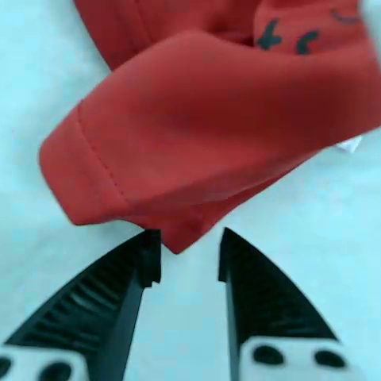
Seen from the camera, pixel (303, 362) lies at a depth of 7.4 cm.
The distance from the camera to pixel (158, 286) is 15.7 cm.
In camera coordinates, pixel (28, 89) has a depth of 12.3 cm.
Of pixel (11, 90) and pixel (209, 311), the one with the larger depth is pixel (209, 311).
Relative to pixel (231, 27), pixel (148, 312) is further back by 5.1 cm.
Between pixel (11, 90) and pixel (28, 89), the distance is 0.6 cm.
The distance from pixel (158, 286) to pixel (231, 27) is 10.6 cm.
